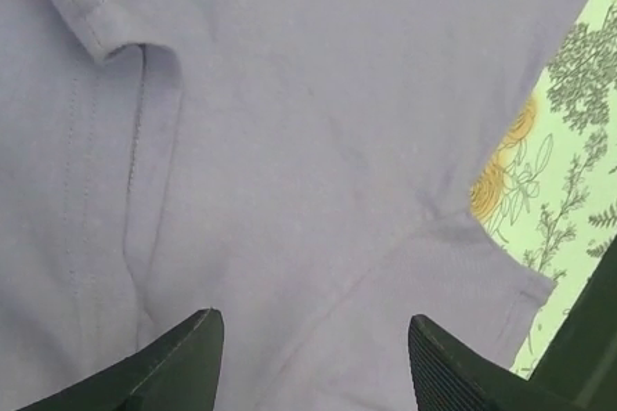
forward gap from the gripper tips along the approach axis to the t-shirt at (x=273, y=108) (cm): 10
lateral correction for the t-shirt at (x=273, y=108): left
